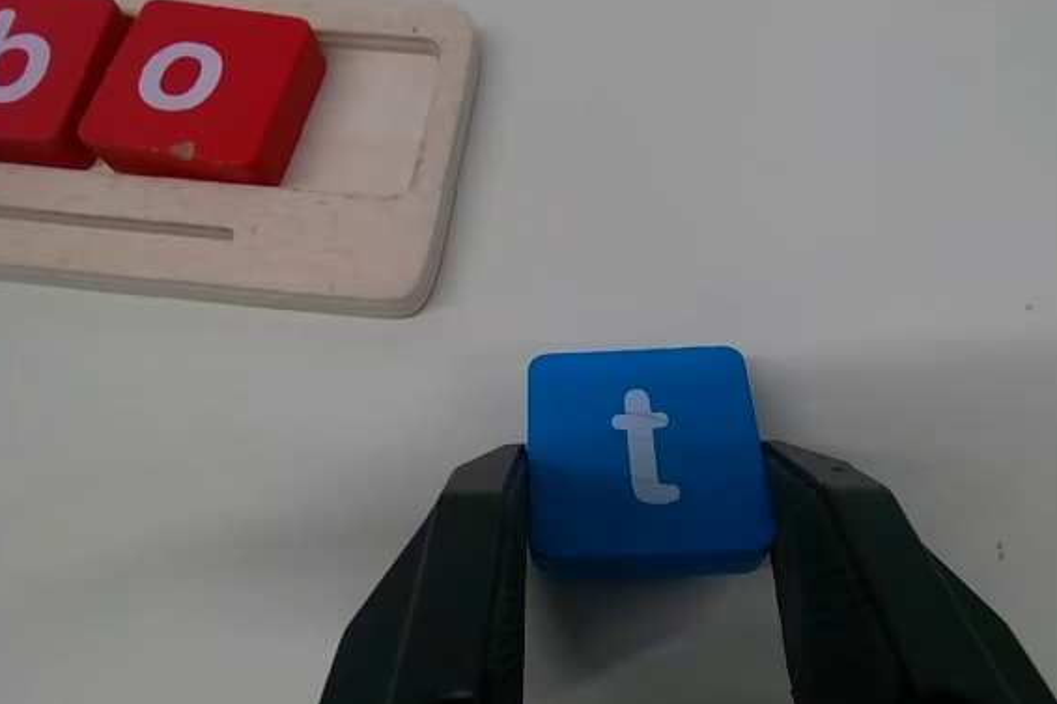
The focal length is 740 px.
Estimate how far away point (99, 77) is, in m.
0.13
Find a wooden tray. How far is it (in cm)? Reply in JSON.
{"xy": [346, 239], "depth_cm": 12.6}
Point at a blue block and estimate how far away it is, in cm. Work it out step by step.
Position in the image: (645, 456)
Endpoints: (529, 468), (763, 458)
Span in pixels = √((763 - 529)² + (468 - 458)²) = 234 px
True span ≈ 3.0 cm
Depth = focal length × true span / span in pixels = 740 × 3.0 / 234 = 9.5 cm
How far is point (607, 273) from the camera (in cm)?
13.1
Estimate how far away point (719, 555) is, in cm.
9.3
